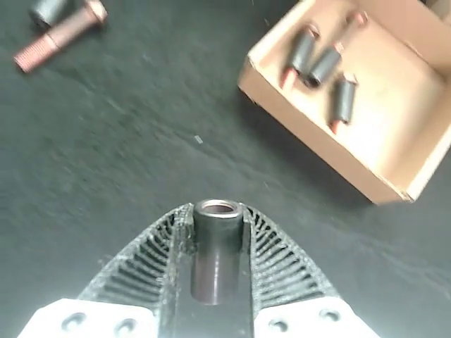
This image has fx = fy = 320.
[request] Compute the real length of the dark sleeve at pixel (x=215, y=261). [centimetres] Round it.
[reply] about 4 cm
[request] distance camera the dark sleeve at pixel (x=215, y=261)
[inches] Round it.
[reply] about 5 in
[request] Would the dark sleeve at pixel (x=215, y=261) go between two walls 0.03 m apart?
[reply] yes
